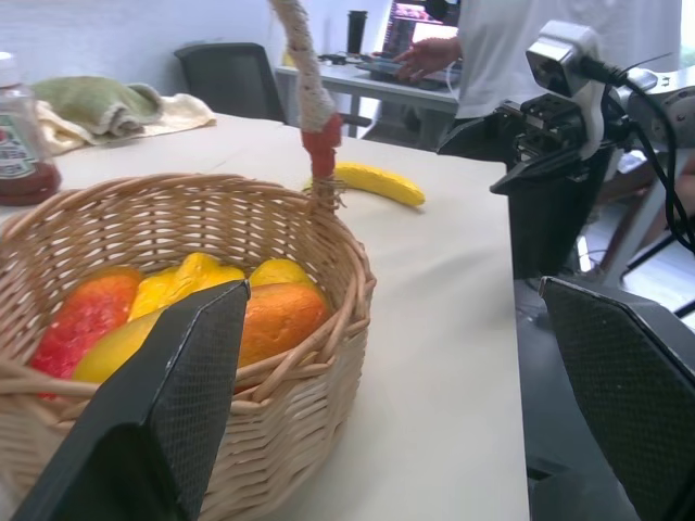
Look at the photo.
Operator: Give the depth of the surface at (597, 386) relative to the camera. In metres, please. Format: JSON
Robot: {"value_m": 0.079}
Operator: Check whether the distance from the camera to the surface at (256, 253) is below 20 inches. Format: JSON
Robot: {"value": true}
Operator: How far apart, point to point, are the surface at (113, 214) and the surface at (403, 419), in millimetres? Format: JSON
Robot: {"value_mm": 229}
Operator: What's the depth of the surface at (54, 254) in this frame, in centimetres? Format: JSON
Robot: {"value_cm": 25.0}
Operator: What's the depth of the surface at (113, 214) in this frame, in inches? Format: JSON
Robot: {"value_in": 11.0}
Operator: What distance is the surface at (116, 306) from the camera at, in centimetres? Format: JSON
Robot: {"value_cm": 25.9}
